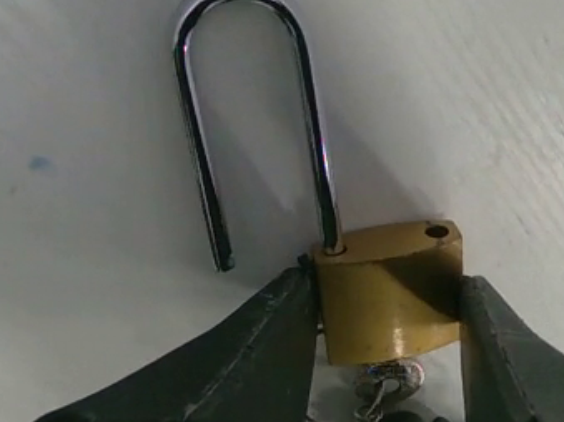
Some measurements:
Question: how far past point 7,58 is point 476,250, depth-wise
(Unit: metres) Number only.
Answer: 0.033

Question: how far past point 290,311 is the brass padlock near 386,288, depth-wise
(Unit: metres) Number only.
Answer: 0.020

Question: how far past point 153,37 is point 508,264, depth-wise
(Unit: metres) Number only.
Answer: 0.036

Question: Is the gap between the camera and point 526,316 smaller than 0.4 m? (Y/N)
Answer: Y.

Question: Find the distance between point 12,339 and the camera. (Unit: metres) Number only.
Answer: 0.150

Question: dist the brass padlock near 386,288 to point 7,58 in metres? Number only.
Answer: 0.077

